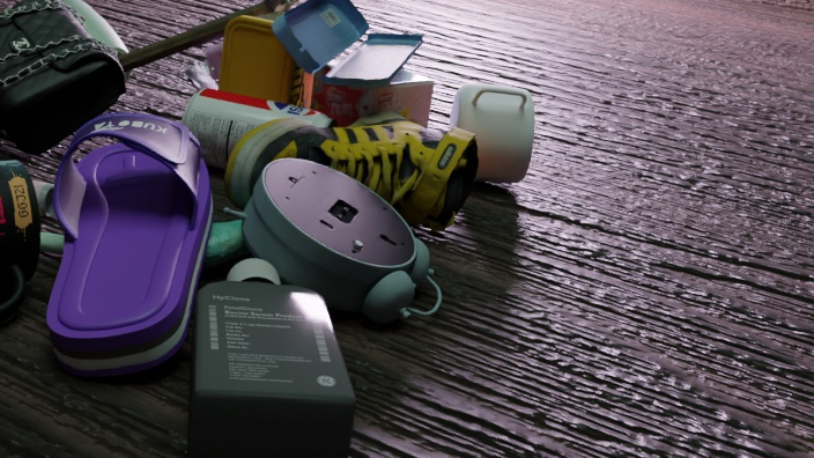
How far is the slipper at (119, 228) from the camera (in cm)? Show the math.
Opposite edges: (137, 113), (122, 375)
True size across the view ≈ 17.6 cm
Apparent size = √((137 − 122)² + (375 − 113)²) = 262 px
Focal length ≈ 1060 px
Depth = focal length × true size / apparent size = 1060 × 17.6 / 262 = 71.2 cm
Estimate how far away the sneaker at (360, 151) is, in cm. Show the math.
Opposite edges: (230, 153), (475, 182)
True size across the view ≈ 20.2 cm
Apparent size = √((475 − 230)² + (182 − 153)²) = 247 px
Depth = focal length × true size / apparent size = 1060 × 20.2 / 247 = 86.7 cm
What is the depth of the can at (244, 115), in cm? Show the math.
Opposite edges: (206, 162), (323, 114)
True size across the view ≈ 11.5 cm
Apparent size = √((323 − 206)² + (162 − 114)²) = 126 px
Depth = focal length × true size / apparent size = 1060 × 11.5 / 126 = 96.7 cm
